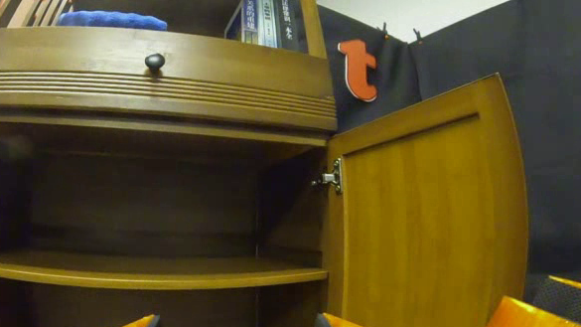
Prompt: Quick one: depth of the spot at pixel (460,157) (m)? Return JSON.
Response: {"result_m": 0.263}

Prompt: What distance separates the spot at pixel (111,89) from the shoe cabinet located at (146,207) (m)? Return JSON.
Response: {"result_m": 0.370}

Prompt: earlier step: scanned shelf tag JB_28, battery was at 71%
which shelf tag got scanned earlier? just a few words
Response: shelf tag JB_28

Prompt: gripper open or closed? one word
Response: Open

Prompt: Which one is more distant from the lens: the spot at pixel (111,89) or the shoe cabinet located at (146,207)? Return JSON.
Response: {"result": "shoe cabinet located at (146,207)"}

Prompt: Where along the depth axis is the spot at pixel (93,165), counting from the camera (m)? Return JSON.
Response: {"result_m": 0.570}

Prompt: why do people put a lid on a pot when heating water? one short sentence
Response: It keeps the heat in so the water boils faster.

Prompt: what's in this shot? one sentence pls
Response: A brown wooden cabinet with its door swung open, seen from low down, with books and something blue and bumpy on top and a red letter t on the dark backdrop behind.

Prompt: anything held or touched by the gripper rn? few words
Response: nothing that I can see

